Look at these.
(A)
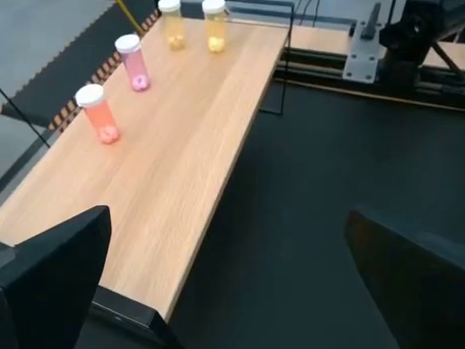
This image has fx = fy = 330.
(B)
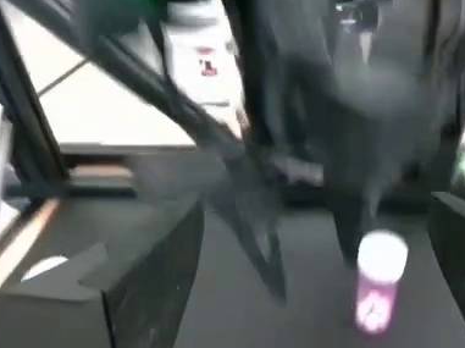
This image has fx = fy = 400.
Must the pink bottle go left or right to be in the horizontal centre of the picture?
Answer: left
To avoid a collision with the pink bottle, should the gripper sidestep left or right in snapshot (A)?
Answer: right
